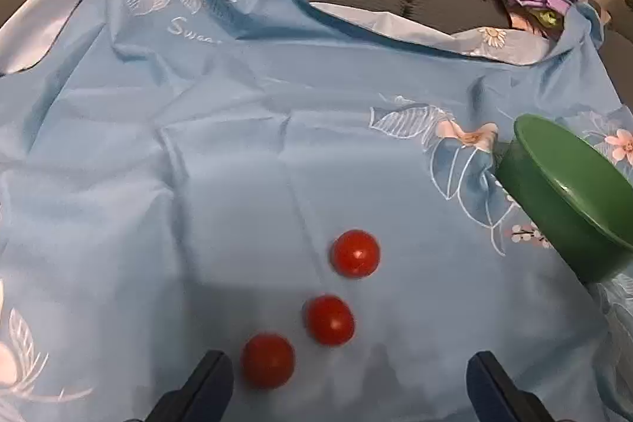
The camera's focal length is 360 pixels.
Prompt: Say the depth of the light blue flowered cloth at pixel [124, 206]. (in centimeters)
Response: Approximately 19.0 centimeters

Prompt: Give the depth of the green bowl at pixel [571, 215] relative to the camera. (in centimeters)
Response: Approximately 26.4 centimeters

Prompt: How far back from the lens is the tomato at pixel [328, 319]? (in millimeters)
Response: Approximately 197 millimeters

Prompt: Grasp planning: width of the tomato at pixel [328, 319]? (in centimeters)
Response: Approximately 2.6 centimeters

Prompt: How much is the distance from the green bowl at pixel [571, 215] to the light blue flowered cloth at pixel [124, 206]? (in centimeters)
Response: Approximately 33.3 centimeters

